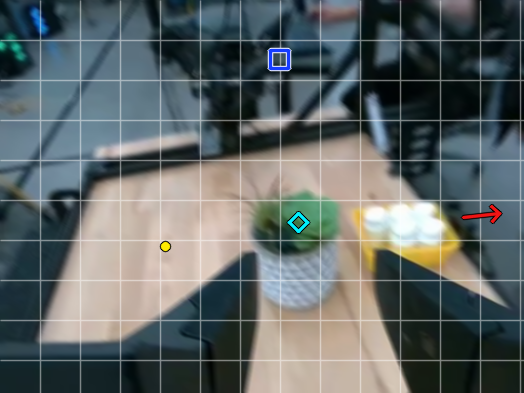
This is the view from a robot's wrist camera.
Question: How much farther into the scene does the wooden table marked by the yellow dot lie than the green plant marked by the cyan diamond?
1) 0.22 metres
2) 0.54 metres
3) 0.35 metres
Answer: 1

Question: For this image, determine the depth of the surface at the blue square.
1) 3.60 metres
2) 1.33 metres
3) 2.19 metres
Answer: 2

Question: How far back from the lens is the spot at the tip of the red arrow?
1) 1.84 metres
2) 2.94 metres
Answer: 1

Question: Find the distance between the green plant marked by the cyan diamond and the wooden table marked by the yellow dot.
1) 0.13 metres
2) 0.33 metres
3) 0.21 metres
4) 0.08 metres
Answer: 2

